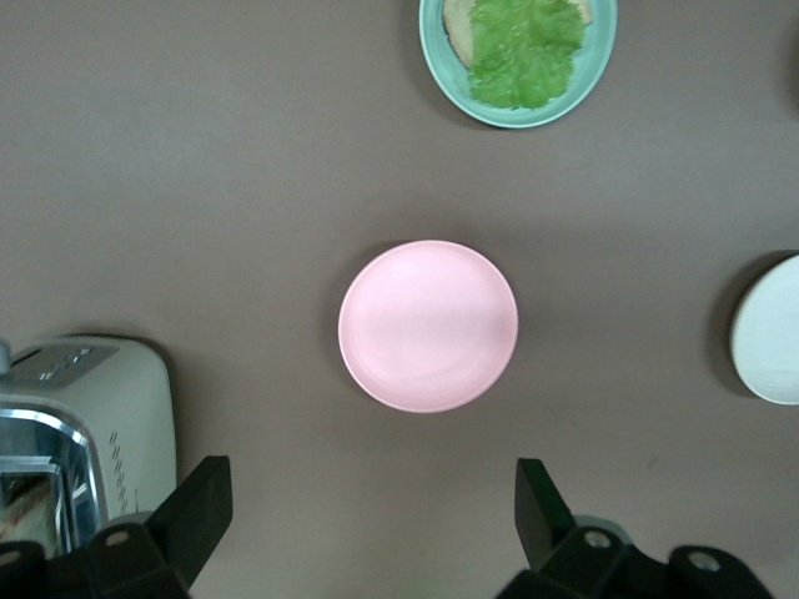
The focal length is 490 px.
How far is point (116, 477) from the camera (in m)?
0.407
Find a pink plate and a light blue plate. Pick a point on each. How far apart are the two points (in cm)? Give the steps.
Pink plate: at (428, 318), depth ≈ 55.5 cm
Light blue plate: at (592, 56), depth ≈ 49.4 cm
Gap in the image plane ≈ 31.8 cm
Depth gap = 55.5 − 49.4 = 6.1 cm
Distance = √(gap in the image plane² + depth gap²) = √(31.8² + 6.1²) = 32.4 cm
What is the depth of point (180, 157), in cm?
49.0
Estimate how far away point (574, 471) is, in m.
0.629
